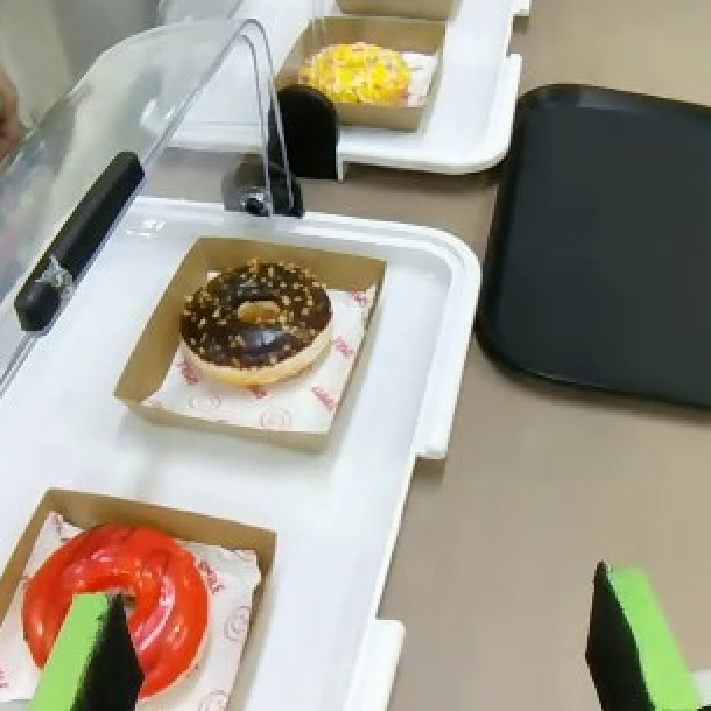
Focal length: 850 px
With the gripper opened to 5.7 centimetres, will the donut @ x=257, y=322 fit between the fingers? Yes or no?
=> no
